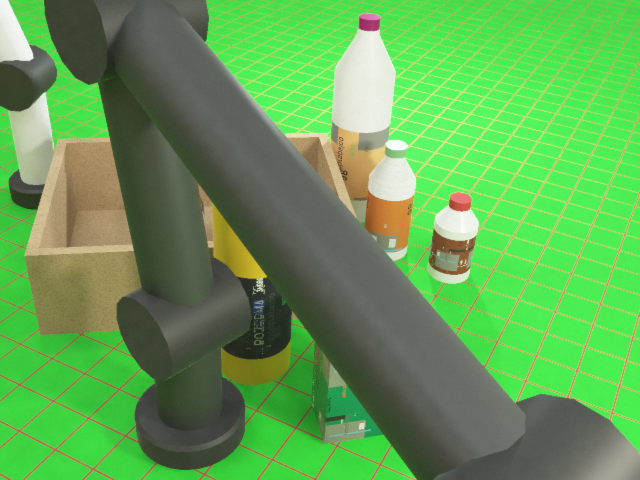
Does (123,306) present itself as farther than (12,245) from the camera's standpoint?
No

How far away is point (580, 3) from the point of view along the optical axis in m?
2.264

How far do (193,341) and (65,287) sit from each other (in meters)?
0.284

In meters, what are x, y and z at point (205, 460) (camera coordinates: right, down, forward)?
(-0.117, 0.225, 0.784)

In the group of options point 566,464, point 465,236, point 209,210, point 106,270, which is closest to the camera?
point 566,464

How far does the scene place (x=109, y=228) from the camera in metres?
1.149

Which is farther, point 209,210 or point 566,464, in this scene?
point 209,210

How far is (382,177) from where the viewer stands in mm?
1056

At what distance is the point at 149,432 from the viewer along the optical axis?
2.572 ft

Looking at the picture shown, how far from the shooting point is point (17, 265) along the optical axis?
1066mm

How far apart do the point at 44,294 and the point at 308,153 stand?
1.504ft

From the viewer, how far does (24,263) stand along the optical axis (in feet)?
3.514

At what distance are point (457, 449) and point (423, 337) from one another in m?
0.062

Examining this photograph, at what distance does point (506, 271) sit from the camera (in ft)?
3.644

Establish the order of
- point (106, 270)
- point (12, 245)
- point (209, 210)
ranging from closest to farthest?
point (106, 270) < point (12, 245) < point (209, 210)

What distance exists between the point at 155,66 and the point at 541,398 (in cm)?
34.1

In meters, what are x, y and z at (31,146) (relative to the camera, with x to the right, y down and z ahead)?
(-0.431, -0.140, 1.146)

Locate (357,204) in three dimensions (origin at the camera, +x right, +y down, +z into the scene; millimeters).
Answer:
(58, -55, 1183)

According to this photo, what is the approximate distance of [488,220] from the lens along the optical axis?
4.020 feet

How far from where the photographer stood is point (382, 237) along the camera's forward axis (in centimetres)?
109.6

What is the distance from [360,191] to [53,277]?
1.557 feet

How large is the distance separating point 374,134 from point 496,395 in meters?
0.757
